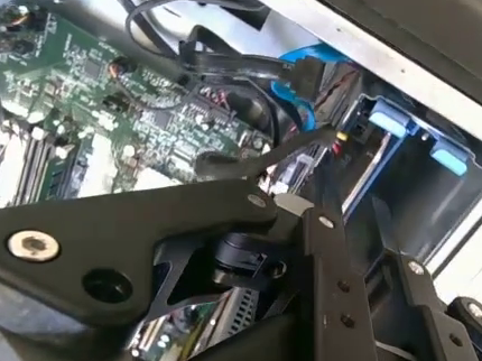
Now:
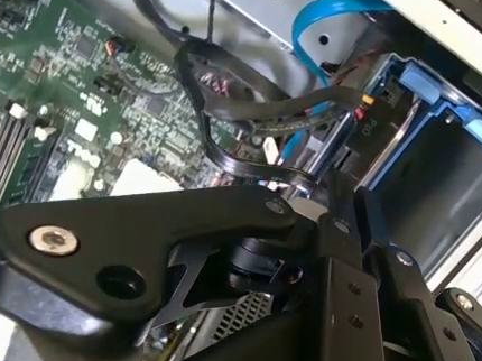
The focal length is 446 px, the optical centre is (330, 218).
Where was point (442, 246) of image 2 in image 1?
[421, 254]
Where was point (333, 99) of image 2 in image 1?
[311, 139]
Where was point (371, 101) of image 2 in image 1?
[345, 138]
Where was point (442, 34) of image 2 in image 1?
[400, 82]
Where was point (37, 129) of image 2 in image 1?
[58, 148]
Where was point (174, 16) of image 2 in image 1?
[171, 33]
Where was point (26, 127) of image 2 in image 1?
[47, 146]
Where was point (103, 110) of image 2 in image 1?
[115, 125]
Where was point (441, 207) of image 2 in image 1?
[424, 213]
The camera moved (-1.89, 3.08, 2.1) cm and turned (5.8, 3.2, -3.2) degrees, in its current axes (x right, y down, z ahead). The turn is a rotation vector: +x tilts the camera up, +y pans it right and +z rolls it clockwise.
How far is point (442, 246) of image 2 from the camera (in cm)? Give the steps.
In image 1: (421, 254)
Lens distortion: small
Corrected for the turn = (421, 254) rotated by (-5.8, -3.2, 3.2) degrees = (393, 304)
Shift in y = 304 - 246 = 58 px
Pixels from centre = 304 - 218 = 86 px
Depth = (focal length * move down - pixels from centre * move ahead) / shift = (446 * 3.08 - 86 * 2.1) / 58 = (1373.68 - 180.6) / 58 = 1193.08 / 58 = 20.6 cm
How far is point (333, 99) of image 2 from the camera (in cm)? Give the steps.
In image 1: (311, 139)
Lens distortion: small
Corrected for the turn = (311, 139) rotated by (-5.8, -3.2, 3.2) degrees = (290, 183)
Shift in y = 183 - 99 = 84 px
Pixels from centre = 183 - 218 = -35 px
Depth = (focal length * move down - pixels from centre * move ahead) / shift = (446 * 3.08 - (-35) * 2.1) / 84 = (1373.68 - (-73.5)) / 84 = 1447.18 / 84 = 17.2 cm
